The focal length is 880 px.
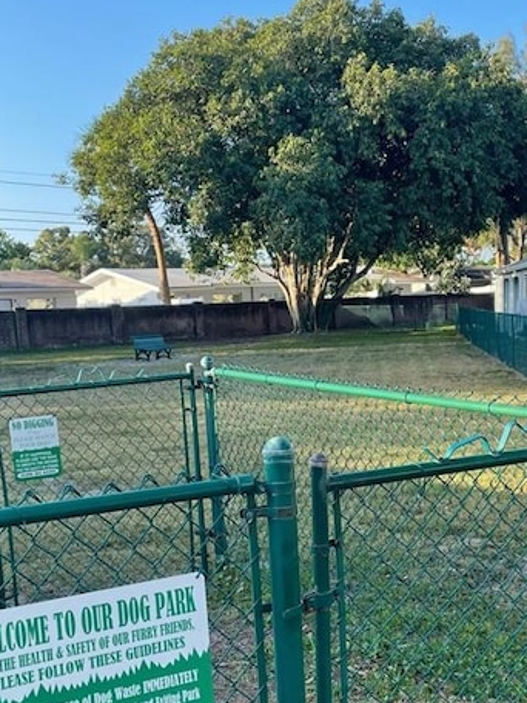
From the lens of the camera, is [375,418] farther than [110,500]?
Yes

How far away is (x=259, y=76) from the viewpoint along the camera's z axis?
2799 cm

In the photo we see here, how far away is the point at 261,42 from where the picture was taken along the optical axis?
96.6 ft

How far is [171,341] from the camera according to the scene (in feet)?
106

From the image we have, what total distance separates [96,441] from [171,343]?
67.2ft

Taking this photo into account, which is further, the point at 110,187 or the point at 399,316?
the point at 399,316

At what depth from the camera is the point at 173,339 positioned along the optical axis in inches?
1287

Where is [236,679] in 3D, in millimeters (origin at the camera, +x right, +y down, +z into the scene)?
(-129, 1537, 4048)

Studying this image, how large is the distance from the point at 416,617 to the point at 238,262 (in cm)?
2859

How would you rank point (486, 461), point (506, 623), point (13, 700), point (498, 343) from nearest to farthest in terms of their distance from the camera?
point (13, 700) → point (486, 461) → point (506, 623) → point (498, 343)

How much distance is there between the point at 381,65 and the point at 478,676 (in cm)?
2730

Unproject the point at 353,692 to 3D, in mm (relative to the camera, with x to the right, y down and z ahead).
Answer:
(398, 1519, 3796)

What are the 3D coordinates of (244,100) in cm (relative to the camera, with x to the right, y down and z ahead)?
(-53, -753, 2782)

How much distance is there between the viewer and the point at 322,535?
2.04 meters

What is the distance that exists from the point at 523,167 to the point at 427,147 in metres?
4.40

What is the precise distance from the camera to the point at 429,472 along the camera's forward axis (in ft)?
7.14

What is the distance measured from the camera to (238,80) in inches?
1105

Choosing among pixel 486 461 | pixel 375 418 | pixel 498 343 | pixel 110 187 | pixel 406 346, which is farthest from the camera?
pixel 110 187

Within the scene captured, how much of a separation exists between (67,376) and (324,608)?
1939cm

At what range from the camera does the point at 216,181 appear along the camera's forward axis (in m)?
28.4

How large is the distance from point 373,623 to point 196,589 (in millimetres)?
2830

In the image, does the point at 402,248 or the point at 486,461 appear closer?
the point at 486,461

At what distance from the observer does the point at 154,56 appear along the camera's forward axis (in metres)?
30.8
